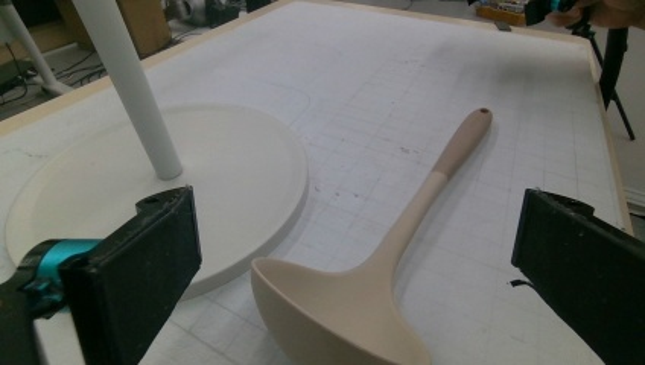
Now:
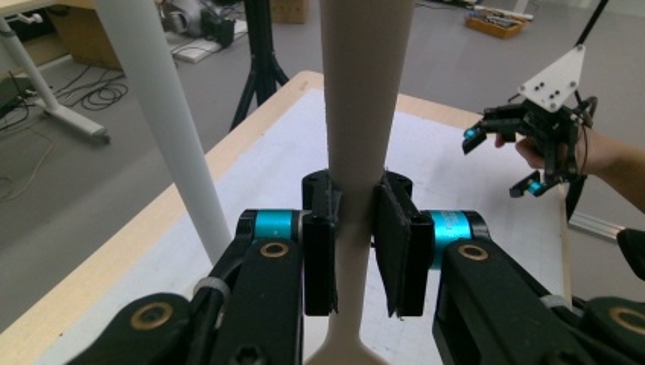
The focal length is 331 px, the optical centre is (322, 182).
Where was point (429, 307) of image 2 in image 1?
[420, 157]
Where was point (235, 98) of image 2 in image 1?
hidden
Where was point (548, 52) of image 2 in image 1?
hidden
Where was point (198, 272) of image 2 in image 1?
[119, 125]
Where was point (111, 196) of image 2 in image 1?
hidden
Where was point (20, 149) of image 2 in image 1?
hidden
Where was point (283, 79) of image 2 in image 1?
hidden
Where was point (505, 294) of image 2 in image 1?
on the gripper
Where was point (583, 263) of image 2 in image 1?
hidden
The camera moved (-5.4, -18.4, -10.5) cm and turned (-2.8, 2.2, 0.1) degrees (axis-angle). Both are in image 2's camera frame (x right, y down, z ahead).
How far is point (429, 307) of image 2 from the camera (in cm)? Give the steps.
Same point in image 1: (420, 157)
Lens distortion: small
Without the rotation = (420, 157) rotated by (2.8, -2.2, -0.1) degrees = (407, 141)
Disparity in y = 141 - 307 = -166 px
Pixels from centre = 141 - 182 = -41 px
Depth = (focal length · move down - pixels from centre · move ahead) / disparity = (331 · (-18.4) - (-41) · (-10.5)) / (-166) = (-6090.4 - 430.5) / (-166) = -6520.9 / (-166) = 39.3 cm
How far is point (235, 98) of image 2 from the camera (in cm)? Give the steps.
Same point in image 1: hidden, so can't triangulate
Estimated depth ≈ 188.8 cm
